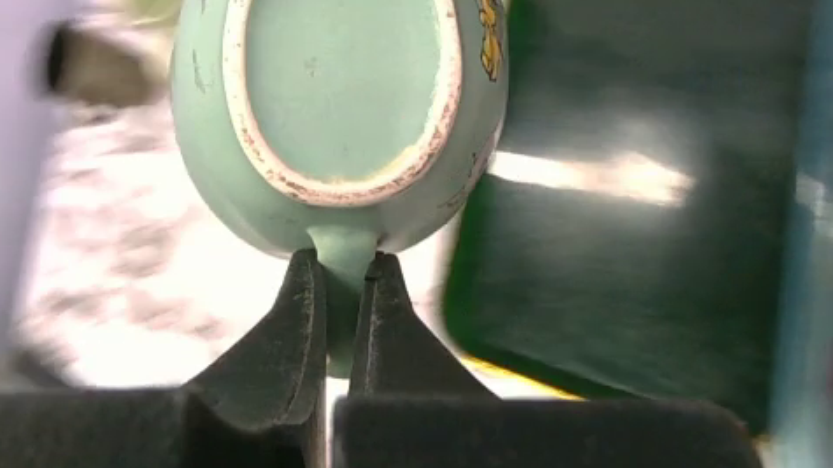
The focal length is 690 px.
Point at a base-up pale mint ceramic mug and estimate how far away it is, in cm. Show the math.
Pixel: (339, 69)
Opposite edges: (184, 2), (465, 198)
Span in the image = sqrt((465 - 184)**2 + (198 - 2)**2) = 343 px
Actual span ~ 6.4 cm
Depth = focal length * actual span / span in the image = 690 * 6.4 / 343 = 12.9 cm
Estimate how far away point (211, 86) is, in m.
0.12
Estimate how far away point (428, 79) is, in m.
0.12
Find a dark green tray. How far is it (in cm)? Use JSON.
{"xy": [660, 53], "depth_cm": 36.1}
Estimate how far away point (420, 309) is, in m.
0.43
